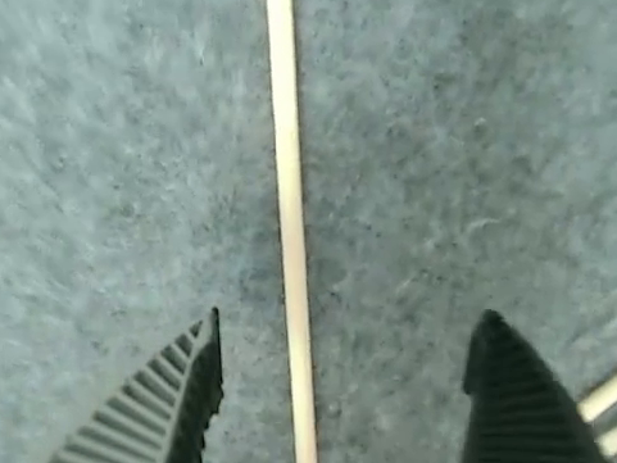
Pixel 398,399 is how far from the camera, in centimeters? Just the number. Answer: 16.3
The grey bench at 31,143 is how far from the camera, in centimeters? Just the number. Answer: 13.3
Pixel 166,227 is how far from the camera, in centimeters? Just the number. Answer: 14.3
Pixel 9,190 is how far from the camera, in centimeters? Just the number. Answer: 13.3
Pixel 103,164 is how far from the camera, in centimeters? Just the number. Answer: 13.7
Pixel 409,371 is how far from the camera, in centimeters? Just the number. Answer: 16.2
